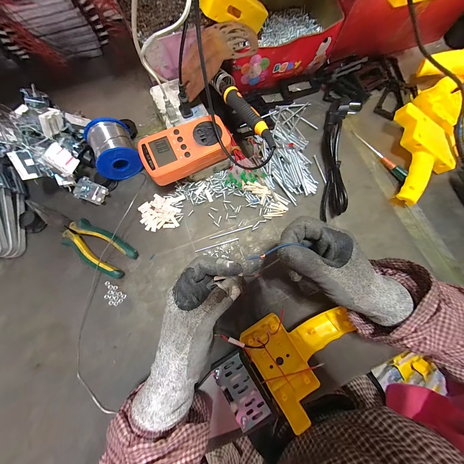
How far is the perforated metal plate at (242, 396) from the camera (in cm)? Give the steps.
Opposite edges: (224, 360), (260, 423)
Physical size across the view ≈ 9.0 cm
Apparent size = √((260 − 224)² + (423 − 360)²) = 73 px
Focal length ≈ 200 px
Depth = focal length × physical size ÷ apparent size = 200 × 9.0 ÷ 73 = 24.7 cm
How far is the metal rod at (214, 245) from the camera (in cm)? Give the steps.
Opposite edges: (194, 252), (239, 238)
Physical size across the view ≈ 7.4 cm
Apparent size = √((239 − 194)² + (252 − 238)²) = 47 px
Depth = focal length × physical size ÷ apparent size = 200 × 7.4 ÷ 47 = 31.5 cm
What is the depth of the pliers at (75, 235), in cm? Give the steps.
Opposite edges: (33, 210), (121, 270)
Physical size across the view ≈ 16.3 cm
Apparent size = √((121 − 33)² + (270 − 210)²) = 107 px
Depth = focal length × physical size ÷ apparent size = 200 × 16.3 ÷ 107 = 30.5 cm
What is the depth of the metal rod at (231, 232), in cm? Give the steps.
Opposite edges: (209, 239), (253, 225)
Physical size across the view ≈ 7.5 cm
Apparent size = √((253 − 209)² + (239 − 225)²) = 46 px
Depth = focal length × physical size ÷ apparent size = 200 × 7.5 ÷ 46 = 32.6 cm
